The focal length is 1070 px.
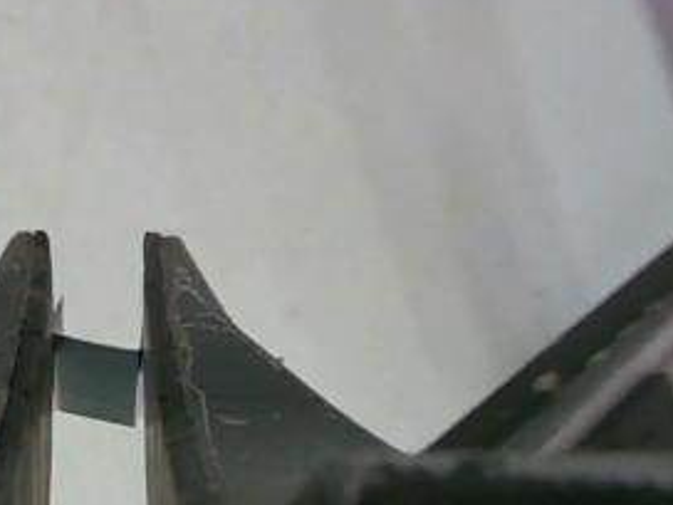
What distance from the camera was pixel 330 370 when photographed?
398mm

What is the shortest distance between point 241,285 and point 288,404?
0.924 feet

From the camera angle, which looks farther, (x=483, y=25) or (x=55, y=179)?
(x=483, y=25)

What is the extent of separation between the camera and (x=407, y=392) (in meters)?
0.433

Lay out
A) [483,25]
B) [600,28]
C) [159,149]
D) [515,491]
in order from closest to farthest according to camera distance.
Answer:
[515,491] < [159,149] < [483,25] < [600,28]

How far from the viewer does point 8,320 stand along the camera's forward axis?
0.105 m

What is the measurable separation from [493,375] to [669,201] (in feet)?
0.750

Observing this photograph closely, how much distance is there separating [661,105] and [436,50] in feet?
0.773

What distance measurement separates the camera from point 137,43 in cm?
35.0

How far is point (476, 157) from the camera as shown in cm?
50.6

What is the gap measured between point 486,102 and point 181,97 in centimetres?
20.0

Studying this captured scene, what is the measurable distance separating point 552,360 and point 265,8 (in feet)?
0.727

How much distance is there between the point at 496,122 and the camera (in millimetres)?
525

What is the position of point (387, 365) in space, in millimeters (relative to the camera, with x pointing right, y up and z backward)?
(17, -42, -425)

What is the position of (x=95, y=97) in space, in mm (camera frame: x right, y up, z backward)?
(-77, 49, -331)

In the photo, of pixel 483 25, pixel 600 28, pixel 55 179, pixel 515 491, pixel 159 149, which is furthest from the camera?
pixel 600 28

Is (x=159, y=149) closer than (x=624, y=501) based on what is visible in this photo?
No

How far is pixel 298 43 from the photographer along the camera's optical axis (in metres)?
0.419

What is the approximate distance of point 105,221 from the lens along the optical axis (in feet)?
1.070

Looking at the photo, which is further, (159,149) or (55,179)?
(159,149)

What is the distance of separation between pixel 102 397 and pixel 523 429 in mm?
365

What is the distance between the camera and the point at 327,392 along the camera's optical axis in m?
0.396

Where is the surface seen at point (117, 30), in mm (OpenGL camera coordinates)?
(-73, 74, -344)
